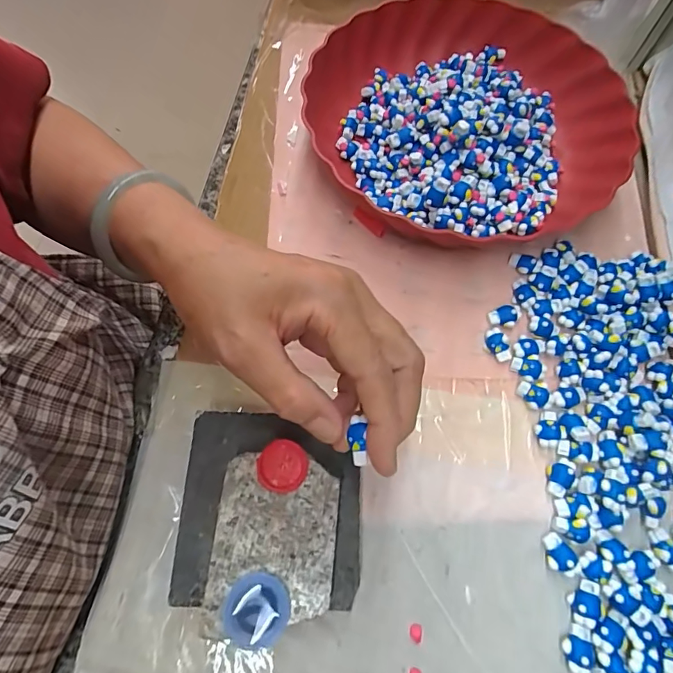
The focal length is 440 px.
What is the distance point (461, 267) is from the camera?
12.74 inches

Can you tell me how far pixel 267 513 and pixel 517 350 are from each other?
18.7 centimetres

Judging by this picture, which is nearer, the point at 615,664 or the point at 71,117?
the point at 615,664

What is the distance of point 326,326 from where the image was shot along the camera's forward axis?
0.595 ft

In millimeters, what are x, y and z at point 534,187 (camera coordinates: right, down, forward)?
(158, -120, 346)

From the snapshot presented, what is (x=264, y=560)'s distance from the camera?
0.225 m

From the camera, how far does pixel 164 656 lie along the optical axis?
0.241 meters

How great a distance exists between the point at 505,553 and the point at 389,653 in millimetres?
82

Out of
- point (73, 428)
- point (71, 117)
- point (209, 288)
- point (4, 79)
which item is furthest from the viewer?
point (71, 117)

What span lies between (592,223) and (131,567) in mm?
391

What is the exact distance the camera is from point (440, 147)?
1.051 ft

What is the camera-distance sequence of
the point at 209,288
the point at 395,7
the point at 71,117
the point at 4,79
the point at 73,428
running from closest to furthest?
the point at 209,288 → the point at 73,428 → the point at 4,79 → the point at 71,117 → the point at 395,7

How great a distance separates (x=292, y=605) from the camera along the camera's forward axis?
217mm

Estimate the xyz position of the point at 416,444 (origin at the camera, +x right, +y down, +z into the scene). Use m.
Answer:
(0.049, 0.065, 0.277)

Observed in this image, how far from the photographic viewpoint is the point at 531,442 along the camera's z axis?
0.280m

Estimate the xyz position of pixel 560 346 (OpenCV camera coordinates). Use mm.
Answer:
(148, 6, 293)

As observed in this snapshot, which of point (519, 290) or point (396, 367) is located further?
point (519, 290)

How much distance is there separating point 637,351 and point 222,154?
0.348 m

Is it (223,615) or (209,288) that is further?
(223,615)

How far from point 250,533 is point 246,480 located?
0.083 feet

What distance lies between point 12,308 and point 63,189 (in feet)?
0.390

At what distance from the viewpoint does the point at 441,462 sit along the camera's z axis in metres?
0.274

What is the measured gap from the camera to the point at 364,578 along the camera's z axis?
25.1cm
